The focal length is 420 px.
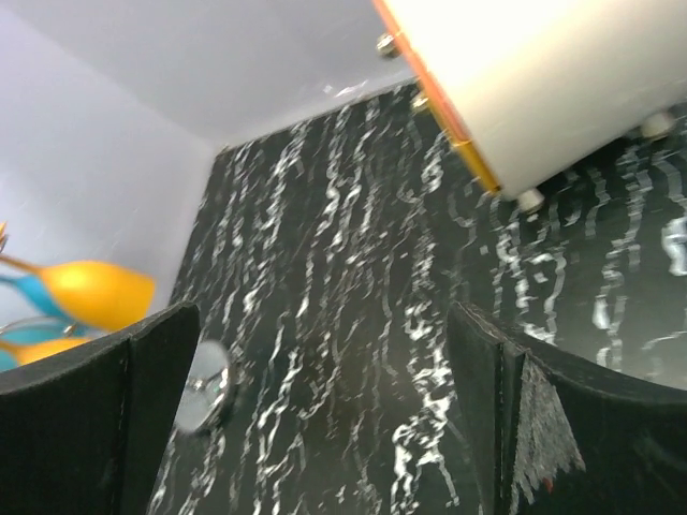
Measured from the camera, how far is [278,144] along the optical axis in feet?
2.647

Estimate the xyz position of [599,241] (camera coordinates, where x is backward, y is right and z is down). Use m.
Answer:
(-0.391, 0.238, -0.018)

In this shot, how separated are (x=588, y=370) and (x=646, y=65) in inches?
11.54

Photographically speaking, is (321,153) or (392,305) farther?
(321,153)

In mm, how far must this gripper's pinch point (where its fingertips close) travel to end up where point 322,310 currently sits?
432

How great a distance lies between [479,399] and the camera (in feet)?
0.378

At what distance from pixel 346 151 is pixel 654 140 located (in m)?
0.407

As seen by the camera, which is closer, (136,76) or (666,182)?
(666,182)

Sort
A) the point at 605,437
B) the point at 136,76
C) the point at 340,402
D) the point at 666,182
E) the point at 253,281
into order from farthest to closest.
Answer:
the point at 136,76 > the point at 253,281 > the point at 340,402 > the point at 666,182 > the point at 605,437

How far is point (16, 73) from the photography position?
69.9cm

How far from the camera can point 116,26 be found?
69.3 cm

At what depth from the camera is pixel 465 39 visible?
0.274 meters

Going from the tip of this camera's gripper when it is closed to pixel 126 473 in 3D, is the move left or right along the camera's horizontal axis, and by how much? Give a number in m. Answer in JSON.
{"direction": "left", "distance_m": 0.042}

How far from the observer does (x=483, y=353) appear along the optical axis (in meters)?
0.112

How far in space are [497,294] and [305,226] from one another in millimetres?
331

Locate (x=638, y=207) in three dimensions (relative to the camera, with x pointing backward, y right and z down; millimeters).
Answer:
(-381, 268, -49)

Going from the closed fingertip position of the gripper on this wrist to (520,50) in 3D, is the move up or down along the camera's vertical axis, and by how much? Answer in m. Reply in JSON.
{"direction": "up", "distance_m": 0.152}

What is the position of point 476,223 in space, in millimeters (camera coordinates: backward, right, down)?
(-480, 150, -43)

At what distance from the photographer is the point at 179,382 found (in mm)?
129

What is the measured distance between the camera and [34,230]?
2.318ft

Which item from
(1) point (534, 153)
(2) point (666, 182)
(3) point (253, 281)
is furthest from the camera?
(3) point (253, 281)

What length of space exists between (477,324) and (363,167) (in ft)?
1.769

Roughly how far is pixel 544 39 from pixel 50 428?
1.021 ft

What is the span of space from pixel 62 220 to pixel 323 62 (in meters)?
0.530

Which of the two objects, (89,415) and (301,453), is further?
(301,453)

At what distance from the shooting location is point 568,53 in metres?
0.267

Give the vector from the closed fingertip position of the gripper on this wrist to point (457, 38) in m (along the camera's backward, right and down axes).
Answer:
(-0.126, 0.083, -0.163)
